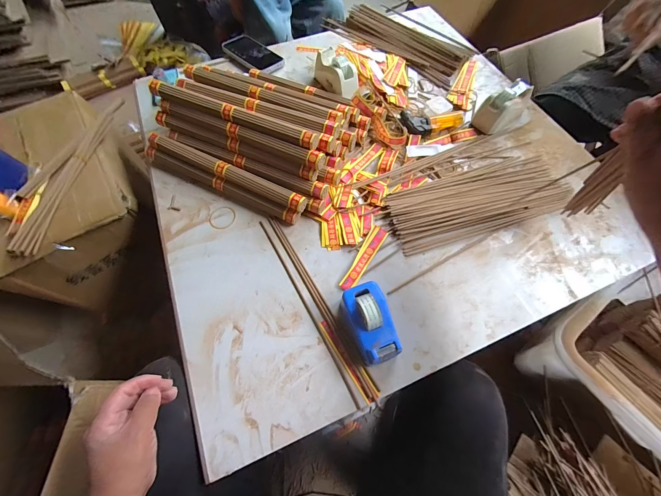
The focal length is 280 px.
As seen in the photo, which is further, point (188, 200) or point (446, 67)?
point (446, 67)

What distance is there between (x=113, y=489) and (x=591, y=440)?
2.366 feet

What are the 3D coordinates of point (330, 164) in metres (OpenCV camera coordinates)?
(0.000, -0.142, 0.471)

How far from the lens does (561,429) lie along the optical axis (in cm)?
50.8

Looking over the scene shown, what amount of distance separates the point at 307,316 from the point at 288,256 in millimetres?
101

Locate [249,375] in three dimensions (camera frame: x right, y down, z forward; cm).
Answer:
(-10.9, 17.1, 37.3)

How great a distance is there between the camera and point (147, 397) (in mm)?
299

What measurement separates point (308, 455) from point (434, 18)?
1169mm

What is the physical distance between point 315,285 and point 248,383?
0.160m

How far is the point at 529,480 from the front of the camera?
19.25 inches

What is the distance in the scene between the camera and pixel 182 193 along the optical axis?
0.502m

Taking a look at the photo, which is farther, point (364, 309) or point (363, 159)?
point (363, 159)

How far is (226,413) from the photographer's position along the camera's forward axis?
354mm

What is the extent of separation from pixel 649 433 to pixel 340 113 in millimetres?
700

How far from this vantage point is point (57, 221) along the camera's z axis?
0.508 meters

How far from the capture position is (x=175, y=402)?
0.357 meters

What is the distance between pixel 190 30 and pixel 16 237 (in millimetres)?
1269

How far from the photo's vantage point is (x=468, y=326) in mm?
398

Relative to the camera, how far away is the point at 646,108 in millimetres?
245

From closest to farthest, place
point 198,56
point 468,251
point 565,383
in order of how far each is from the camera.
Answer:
point 468,251 → point 565,383 → point 198,56

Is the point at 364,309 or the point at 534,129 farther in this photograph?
the point at 534,129

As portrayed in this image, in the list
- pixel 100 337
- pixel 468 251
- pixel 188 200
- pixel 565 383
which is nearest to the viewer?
pixel 468 251

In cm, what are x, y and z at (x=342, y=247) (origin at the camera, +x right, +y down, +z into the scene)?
(2.0, -0.2, 45.3)
